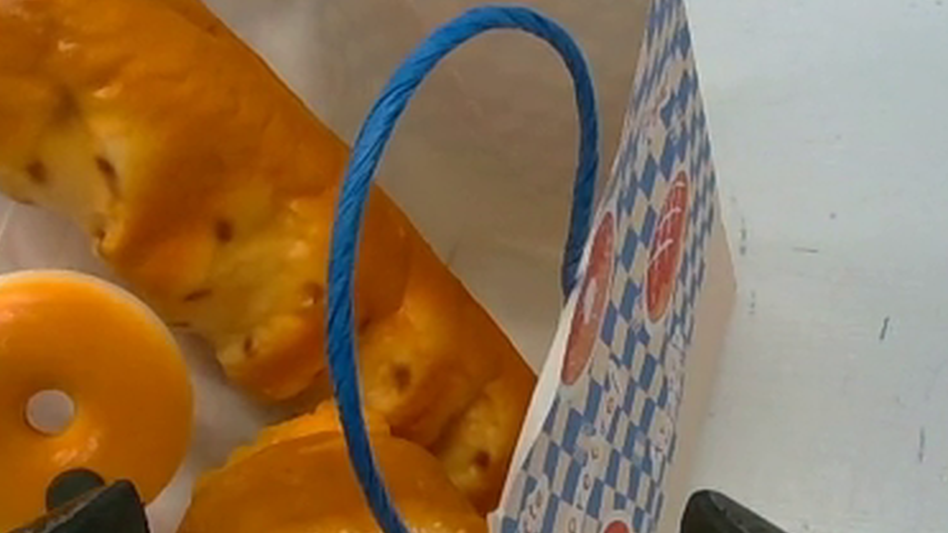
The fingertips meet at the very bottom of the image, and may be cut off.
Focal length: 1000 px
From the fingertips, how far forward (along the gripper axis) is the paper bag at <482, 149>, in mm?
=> Approximately 248mm
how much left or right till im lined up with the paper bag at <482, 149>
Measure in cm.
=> 1.7cm to the right
